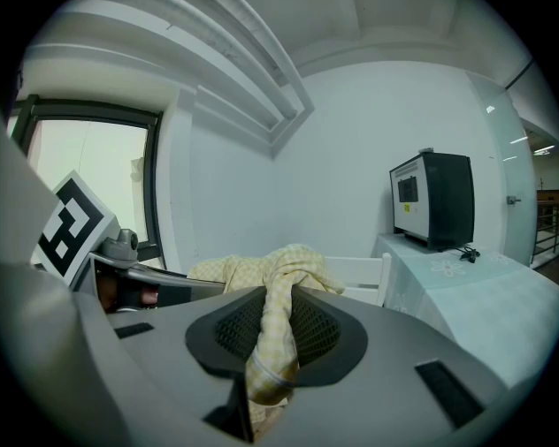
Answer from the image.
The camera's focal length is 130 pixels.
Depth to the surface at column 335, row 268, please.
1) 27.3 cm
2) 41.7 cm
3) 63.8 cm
2
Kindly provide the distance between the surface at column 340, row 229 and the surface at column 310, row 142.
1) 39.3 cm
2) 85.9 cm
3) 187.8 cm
2
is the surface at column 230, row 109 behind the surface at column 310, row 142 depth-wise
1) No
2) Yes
1
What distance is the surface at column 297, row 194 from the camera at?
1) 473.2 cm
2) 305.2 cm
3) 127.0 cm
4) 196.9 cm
3
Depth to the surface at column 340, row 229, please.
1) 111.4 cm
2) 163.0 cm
1
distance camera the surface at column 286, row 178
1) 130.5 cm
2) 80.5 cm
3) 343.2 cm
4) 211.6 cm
1
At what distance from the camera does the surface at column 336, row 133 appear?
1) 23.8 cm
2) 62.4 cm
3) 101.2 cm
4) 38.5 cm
3
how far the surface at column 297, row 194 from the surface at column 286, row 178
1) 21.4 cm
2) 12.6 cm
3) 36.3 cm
1
